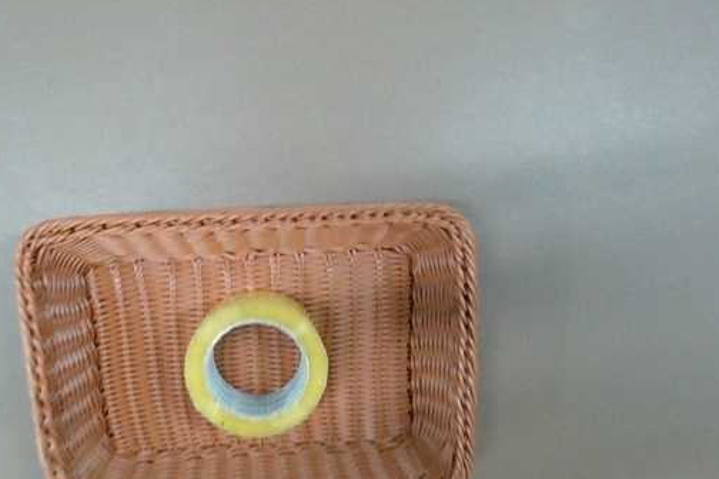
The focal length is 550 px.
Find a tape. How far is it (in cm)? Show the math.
Position in the image: (193, 369)
Edges: (256, 291), (256, 436)
Apparent size = 436 − 291 = 145 px
Actual size ≈ 11.7 cm
Distance = focal length × actual size ÷ apparent size = 550 × 11.7 ÷ 145 = 44.4 cm
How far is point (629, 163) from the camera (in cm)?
46.8
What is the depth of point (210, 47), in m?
0.439
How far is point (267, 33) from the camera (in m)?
0.439
